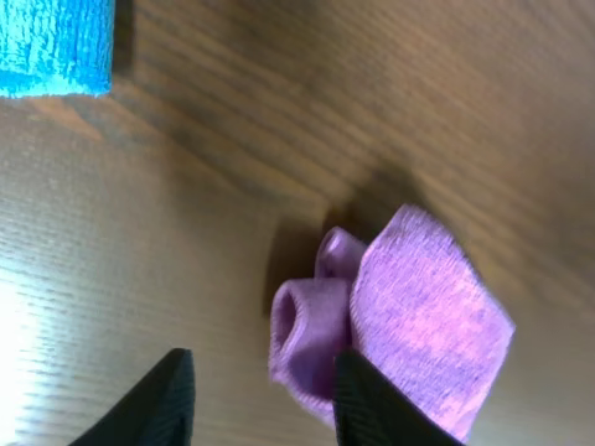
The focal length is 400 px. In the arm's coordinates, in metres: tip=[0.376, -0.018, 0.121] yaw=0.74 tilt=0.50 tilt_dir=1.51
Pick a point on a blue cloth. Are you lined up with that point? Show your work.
Blue cloth: at (20, 48)
Going straight down, the gripper lands at: (164, 260)
Offset right in the picture ≈ -0.056 m
Offset up in the picture ≈ 0.089 m
Picture right, in the arm's axes = (cos(yaw), sin(yaw)) = (cos(0.74), sin(0.74)) = (0.738, 0.674)
Picture up, in the arm's axes = (-sin(yaw), cos(yaw)) = (-0.674, 0.738)
Move = offset right * picture right + offset up * picture up = -0.056 * (0.738, 0.674) + 0.089 * (-0.674, 0.738) = (-0.101, 0.028) m
Goal = tip + move = (0.376, -0.018) + (-0.101, 0.028) = (0.275, 0.010) m
Distance to move = sqrt((-0.101)^2 + 0.028^2) = 0.105 m
Lined up (within 0.02 m)? 0.105 >= 0.02, so no
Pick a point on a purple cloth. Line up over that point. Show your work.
Purple cloth: at (394, 301)
Going straight down, the gripper lands at: (164, 260)
Offset right in the picture ≈ 0.112 m
Offset up in the picture ≈ -0.020 m
Picture right, in the arm's axes = (cos(yaw), sin(yaw)) = (cos(0.74), sin(0.74)) = (0.738, 0.674)
Picture up, in the arm's axes = (-sin(yaw), cos(yaw)) = (-0.674, 0.738)
Move = offset right * picture right + offset up * picture up = 0.112 * (0.738, 0.674) + (-0.020) * (-0.674, 0.738) = (0.096, 0.061) m
Goal = tip + move = (0.376, -0.018) + (0.096, 0.061) = (0.472, 0.043) m
Distance to move = sqrt(0.096^2 + 0.061^2) = 0.114 m
Lined up to begin with (within 0.02 m)? 0.114 >= 0.02, so no
